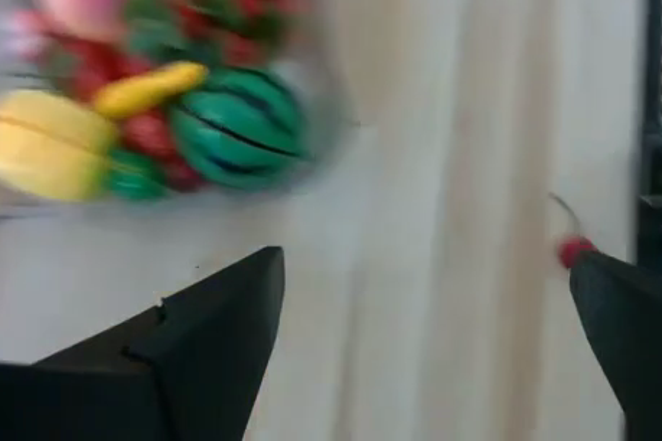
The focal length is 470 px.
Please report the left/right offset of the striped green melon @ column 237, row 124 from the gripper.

3.1 inches left, approximately.

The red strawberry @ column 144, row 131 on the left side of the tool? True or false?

true

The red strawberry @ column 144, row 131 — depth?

8.9 inches from the camera.

